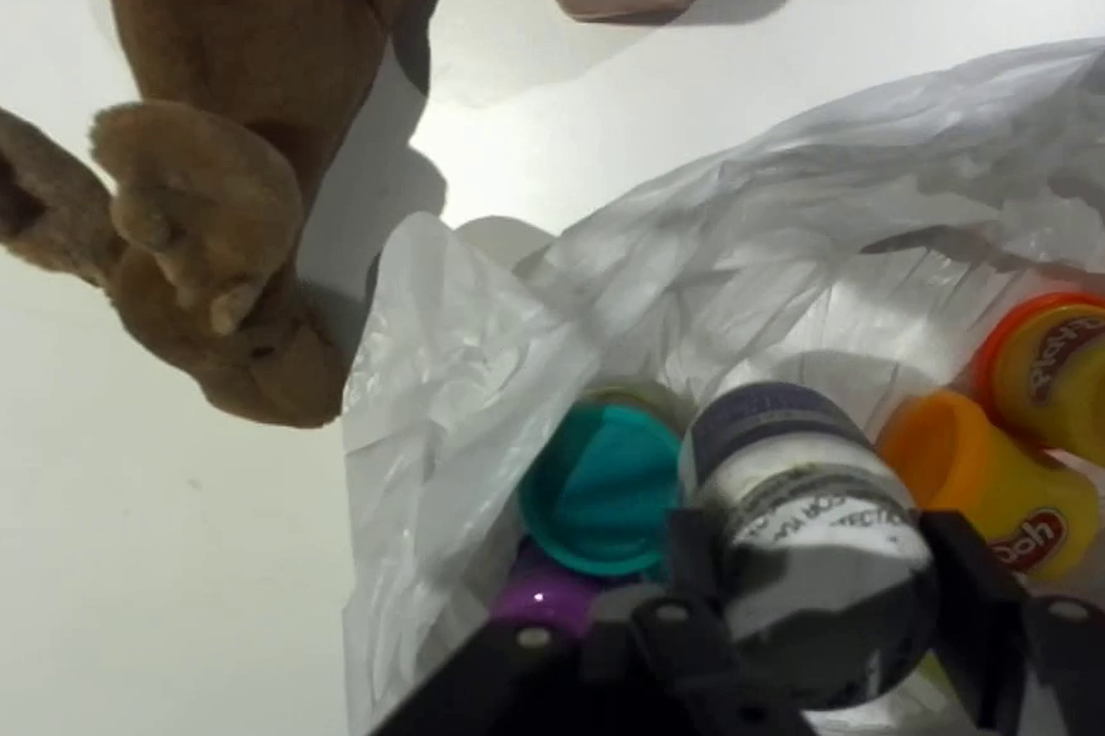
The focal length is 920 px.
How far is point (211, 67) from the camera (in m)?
0.22
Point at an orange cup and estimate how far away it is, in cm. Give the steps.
Pixel: (972, 472)
Endpoints: (891, 417), (1086, 548)
Size in pixels = sqrt((1086 - 891)^2 + (548 - 417)^2) = 235 px
Actual size: about 7.1 cm
Depth = focal length * actual size / size in pixels = 920 * 7.1 / 235 = 27.8 cm
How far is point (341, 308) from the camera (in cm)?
30.3
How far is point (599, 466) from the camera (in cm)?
26.2
